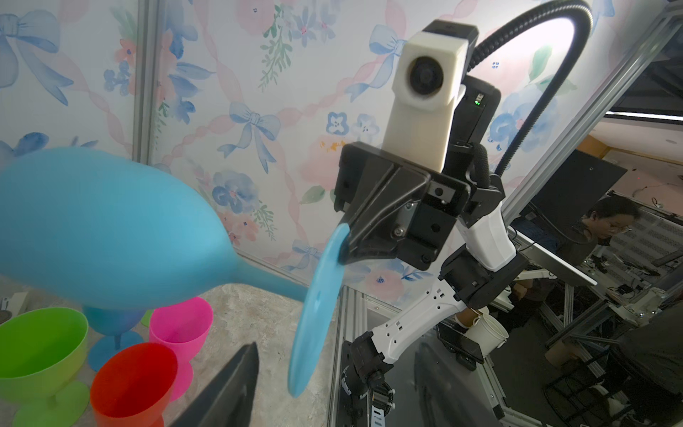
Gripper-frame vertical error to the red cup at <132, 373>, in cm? Down by 23.4 cm.
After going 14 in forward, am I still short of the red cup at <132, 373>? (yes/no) No.
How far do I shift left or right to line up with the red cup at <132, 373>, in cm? Left by 27.6 cm.
